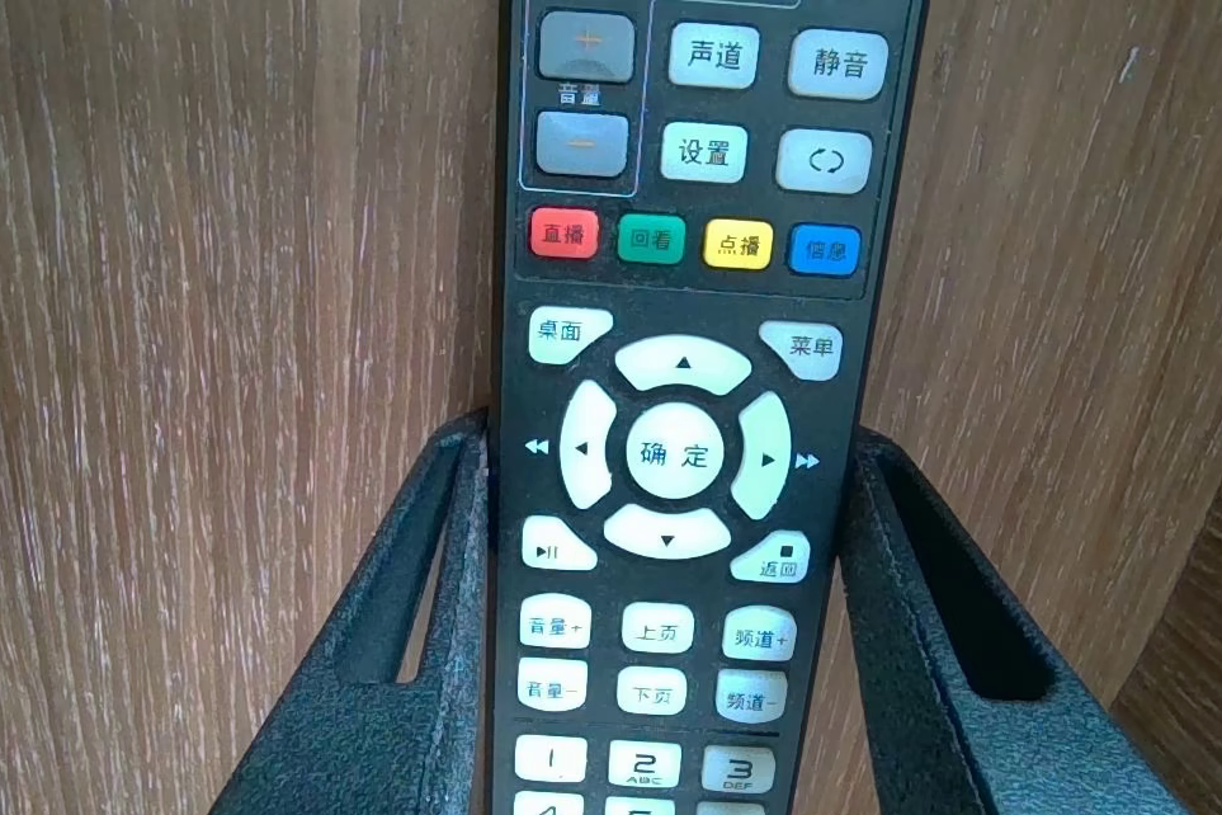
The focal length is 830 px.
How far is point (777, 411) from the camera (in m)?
0.101
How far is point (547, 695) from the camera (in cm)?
11.6
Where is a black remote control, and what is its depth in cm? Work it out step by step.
Location: (673, 458)
Edge pixels: (493, 447), (846, 455)
Size in the image = sqrt((846 - 493)^2 + (455 - 447)^2) = 353 px
Real size ≈ 4.4 cm
Distance = focal length * real size / size in the image = 830 * 4.4 / 353 = 10.3 cm
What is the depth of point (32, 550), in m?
0.124
